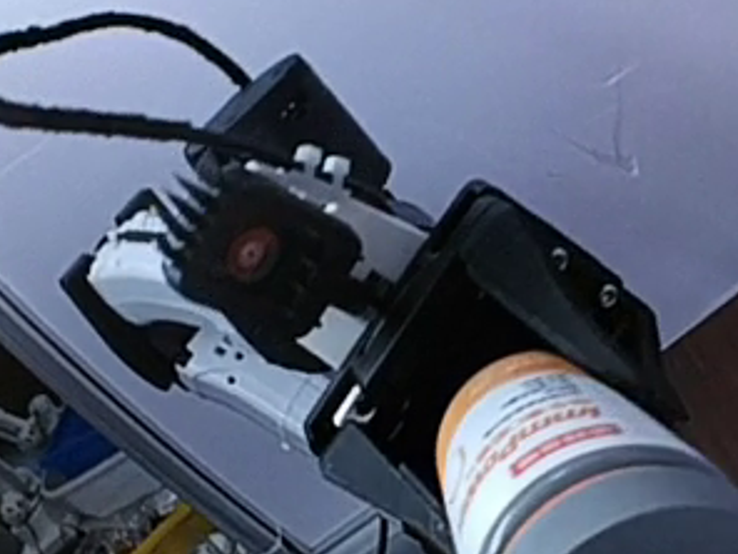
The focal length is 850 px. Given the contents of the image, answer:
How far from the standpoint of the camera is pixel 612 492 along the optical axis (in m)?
0.11

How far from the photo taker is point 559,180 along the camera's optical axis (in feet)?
2.34

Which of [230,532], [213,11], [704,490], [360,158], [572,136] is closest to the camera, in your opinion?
[704,490]

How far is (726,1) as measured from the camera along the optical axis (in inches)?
25.77

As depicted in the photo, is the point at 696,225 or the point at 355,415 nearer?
the point at 355,415

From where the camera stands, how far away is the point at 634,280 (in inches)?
29.53

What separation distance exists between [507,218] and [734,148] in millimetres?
569

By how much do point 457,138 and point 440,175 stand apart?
0.114ft

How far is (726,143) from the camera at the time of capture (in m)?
0.70

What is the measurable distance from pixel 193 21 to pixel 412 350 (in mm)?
477

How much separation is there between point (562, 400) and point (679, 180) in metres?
0.62

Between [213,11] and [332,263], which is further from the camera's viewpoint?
[213,11]

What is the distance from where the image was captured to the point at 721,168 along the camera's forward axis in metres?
0.71

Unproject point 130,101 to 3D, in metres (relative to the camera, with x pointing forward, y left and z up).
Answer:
(0.655, 0.194, 0.138)

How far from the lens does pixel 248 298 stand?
0.22 m

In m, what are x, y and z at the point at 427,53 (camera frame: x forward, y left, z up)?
(0.663, -0.044, 0.178)

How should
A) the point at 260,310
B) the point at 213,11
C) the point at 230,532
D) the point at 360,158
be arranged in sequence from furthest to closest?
the point at 230,532 > the point at 213,11 > the point at 360,158 > the point at 260,310

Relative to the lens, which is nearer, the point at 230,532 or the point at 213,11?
the point at 213,11

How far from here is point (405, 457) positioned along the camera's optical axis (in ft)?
0.82

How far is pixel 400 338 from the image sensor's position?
243mm

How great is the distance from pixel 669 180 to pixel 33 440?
1.00 metres

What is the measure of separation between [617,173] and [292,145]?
480 mm

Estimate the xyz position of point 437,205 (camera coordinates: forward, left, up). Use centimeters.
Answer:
(71.3, -5.8, 6.0)
